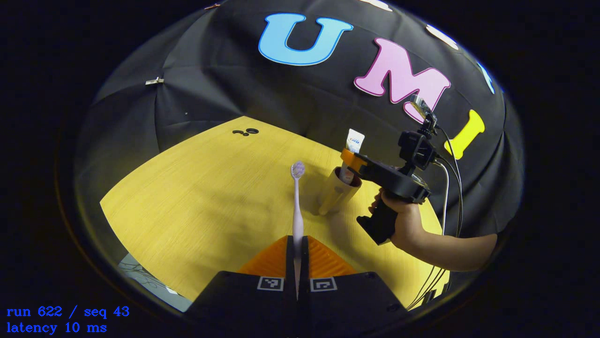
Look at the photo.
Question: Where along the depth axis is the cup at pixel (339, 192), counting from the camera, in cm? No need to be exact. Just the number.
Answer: 28

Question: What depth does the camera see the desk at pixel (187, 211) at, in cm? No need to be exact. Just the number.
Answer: 22

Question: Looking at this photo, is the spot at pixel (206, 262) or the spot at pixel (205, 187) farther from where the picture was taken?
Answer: spot at pixel (205, 187)

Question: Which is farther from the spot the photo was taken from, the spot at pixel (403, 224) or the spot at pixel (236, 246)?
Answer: spot at pixel (236, 246)

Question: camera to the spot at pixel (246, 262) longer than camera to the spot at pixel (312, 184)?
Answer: no

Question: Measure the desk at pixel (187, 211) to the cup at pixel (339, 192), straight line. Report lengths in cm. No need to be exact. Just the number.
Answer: 30

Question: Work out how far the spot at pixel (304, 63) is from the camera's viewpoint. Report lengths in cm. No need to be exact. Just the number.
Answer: 39

